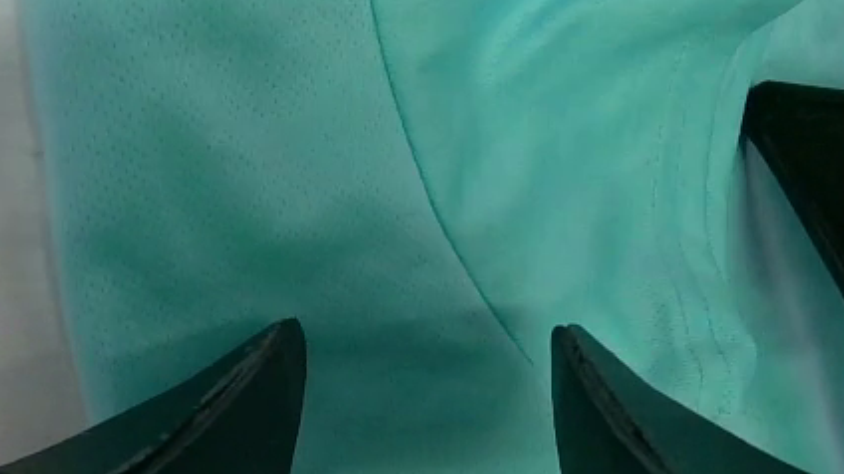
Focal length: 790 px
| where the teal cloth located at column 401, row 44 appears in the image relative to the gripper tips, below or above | above |
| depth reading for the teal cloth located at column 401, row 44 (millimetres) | 160 |
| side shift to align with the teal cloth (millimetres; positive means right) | -7 |
